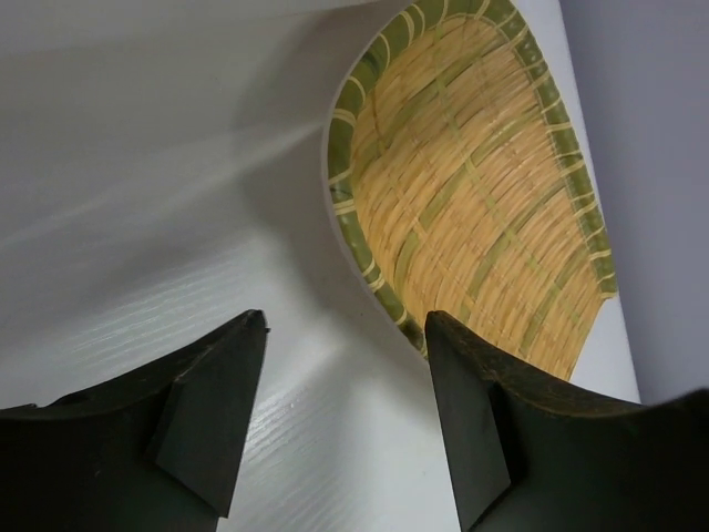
What's the spatial distance between point column 153, row 509 and the tan woven bamboo fan-shaped plate at column 476, row 188? Report lengths in cm. -> Around 18.6 centimeters.
Less than 31 centimeters from the camera: is that where point column 428, row 213 is? Reply YES or NO. -> YES.
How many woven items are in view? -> There is one woven item in view.
I want to know how far point column 198, row 419 is from the camera. Report lengths in cm. -> Around 9.3 centimeters.
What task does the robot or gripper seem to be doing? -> It seems to be reaching toward a woven bamboo tray, perhaps to pick it up, though one photo can't confirm this.
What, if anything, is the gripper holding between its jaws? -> The gripper isn't holding anything between its jaws.
